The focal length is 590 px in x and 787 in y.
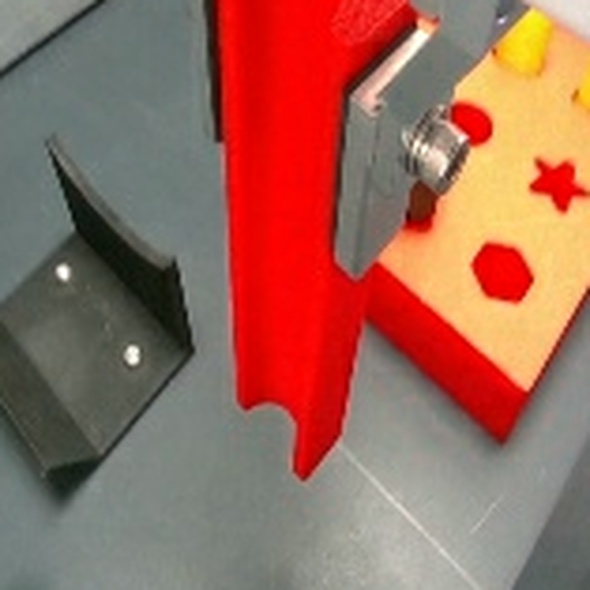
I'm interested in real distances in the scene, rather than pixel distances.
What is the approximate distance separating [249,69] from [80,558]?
26.1 centimetres

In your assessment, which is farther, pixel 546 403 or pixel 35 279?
pixel 35 279

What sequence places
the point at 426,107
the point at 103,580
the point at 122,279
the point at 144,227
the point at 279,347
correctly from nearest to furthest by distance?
the point at 426,107, the point at 279,347, the point at 103,580, the point at 122,279, the point at 144,227

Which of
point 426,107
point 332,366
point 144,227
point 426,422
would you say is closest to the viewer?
point 426,107

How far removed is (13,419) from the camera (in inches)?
12.55

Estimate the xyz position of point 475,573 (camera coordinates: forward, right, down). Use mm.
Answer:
(319, 97, 112)

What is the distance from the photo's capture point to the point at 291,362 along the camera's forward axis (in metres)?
0.210

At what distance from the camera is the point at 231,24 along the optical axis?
0.129 metres

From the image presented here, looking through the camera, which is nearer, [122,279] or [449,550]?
[449,550]

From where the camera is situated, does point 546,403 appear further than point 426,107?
Yes

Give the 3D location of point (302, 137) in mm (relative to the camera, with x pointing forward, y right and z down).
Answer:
(148, 2, -30)

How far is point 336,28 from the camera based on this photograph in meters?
0.111

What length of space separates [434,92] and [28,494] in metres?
0.317

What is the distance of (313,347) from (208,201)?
287 millimetres

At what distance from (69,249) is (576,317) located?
1.139 ft

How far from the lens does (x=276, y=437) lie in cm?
35.4

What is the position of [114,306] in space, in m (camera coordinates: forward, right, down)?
(0.387, -0.121, 0.006)

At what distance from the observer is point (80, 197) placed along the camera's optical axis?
1.217 ft

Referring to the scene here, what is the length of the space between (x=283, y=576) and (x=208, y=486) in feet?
0.191

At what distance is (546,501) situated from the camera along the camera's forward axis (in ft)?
1.105

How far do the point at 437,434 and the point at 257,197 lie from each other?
229mm

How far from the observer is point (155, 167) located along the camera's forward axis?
454mm

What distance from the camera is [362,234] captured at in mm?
128
